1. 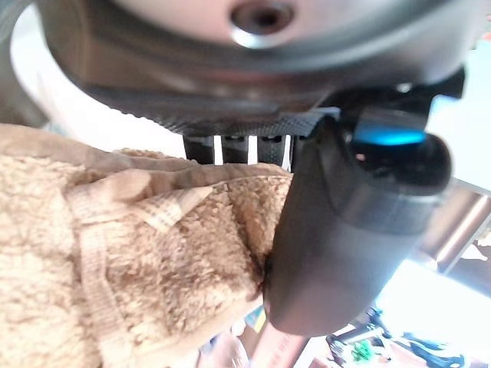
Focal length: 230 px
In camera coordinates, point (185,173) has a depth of 9.6 cm.
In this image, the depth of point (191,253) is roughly 8.2 cm.
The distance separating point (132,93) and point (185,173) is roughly 4.5 cm.
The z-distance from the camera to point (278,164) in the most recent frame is 13.1 cm.
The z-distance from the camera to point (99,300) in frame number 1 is 7.8 cm.
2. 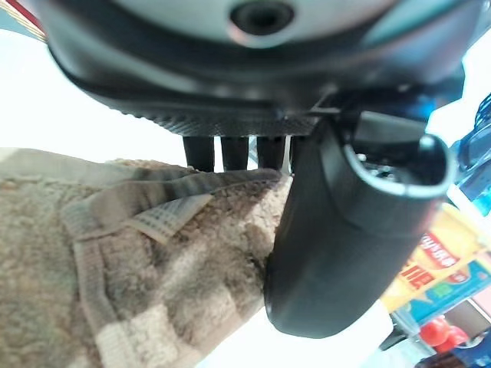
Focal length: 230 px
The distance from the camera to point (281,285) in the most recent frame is 7.3 cm.
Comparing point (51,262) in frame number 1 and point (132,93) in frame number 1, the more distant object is point (51,262) in frame number 1.
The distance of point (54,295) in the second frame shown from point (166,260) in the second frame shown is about 3.4 cm.
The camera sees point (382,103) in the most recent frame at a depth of 5.2 cm.
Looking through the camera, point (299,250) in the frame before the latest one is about 6.6 cm away.
